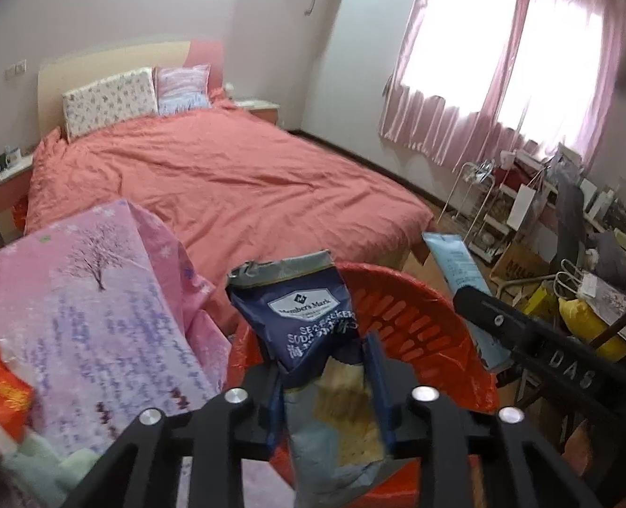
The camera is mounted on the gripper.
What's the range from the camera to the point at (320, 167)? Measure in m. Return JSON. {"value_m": 1.22}
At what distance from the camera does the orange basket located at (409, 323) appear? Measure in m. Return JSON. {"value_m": 0.36}
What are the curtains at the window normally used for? Blocking light and providing privacy
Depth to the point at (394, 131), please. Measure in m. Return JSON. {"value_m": 2.29}
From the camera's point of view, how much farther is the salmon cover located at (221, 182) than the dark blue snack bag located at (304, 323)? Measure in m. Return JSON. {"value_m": 0.90}
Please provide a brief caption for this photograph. Gripper holding a package in a bedroom
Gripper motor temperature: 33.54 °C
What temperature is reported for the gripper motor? The gripper motor temperature is reported as 33.54 °C.
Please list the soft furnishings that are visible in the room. Pillows, bed cover, curtains, floral fabric
